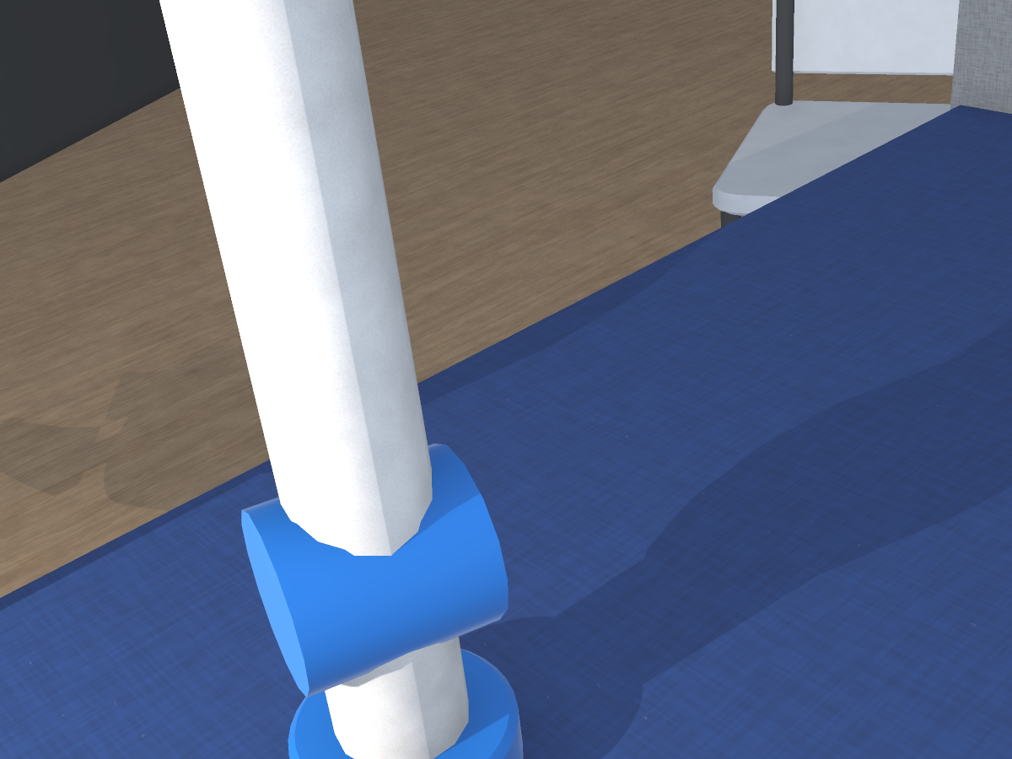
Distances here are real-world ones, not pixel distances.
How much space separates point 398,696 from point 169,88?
389.3 cm

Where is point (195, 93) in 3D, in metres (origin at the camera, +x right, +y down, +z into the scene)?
(-0.110, -0.101, 0.432)

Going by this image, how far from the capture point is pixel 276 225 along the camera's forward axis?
446 millimetres

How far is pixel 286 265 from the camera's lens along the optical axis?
17.82 inches

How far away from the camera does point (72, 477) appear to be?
2072 mm

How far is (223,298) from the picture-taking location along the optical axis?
2644 mm

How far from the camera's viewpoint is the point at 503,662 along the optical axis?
68.2 centimetres

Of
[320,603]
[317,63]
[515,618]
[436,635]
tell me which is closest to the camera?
[317,63]

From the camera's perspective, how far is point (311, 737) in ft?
1.97

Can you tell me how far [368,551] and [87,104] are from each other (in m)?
3.60

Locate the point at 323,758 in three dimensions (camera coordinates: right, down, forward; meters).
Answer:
(-0.088, 0.182, 0.587)

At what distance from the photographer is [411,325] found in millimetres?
2440

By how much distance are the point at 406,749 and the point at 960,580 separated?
34.0cm

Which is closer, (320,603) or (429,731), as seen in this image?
(320,603)

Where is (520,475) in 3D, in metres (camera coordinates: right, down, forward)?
(0.010, 0.066, 0.840)

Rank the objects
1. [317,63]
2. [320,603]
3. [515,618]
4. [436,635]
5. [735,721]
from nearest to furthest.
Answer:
1. [317,63]
2. [320,603]
3. [436,635]
4. [735,721]
5. [515,618]

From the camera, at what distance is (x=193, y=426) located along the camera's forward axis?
218.1 centimetres

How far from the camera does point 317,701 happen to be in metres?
0.62

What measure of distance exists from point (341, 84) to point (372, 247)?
0.06m

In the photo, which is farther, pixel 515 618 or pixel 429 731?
pixel 515 618

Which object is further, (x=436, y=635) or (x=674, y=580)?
(x=674, y=580)

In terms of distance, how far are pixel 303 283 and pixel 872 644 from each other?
39.0 cm

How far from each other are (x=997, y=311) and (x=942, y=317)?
4.4 cm
